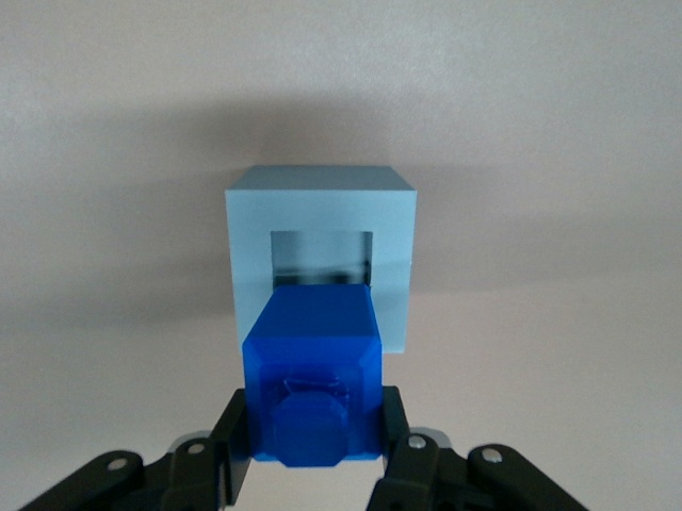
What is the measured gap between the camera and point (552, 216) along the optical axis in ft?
0.941

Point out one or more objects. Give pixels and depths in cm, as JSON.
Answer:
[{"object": "tabletop", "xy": [532, 127], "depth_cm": 26.6}]

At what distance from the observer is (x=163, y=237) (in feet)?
0.906

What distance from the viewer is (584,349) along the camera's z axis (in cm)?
32.5

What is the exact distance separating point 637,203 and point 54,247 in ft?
1.323

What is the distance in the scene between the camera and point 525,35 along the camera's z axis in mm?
247

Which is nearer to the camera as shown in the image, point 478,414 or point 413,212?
point 413,212

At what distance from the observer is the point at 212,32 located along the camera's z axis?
0.779 ft

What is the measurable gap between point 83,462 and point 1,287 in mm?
159

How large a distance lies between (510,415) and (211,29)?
1.181ft

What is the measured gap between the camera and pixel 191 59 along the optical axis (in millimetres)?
241

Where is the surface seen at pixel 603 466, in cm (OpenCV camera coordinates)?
(23.4, 19.1, 36.8)

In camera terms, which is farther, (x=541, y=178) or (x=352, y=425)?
(x=541, y=178)

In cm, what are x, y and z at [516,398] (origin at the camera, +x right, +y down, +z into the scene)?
(14.1, 11.8, 33.7)

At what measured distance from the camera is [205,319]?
0.978 ft

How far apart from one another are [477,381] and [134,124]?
12.17 inches

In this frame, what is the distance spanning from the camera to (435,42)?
0.806ft

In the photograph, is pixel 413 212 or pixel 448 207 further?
pixel 448 207
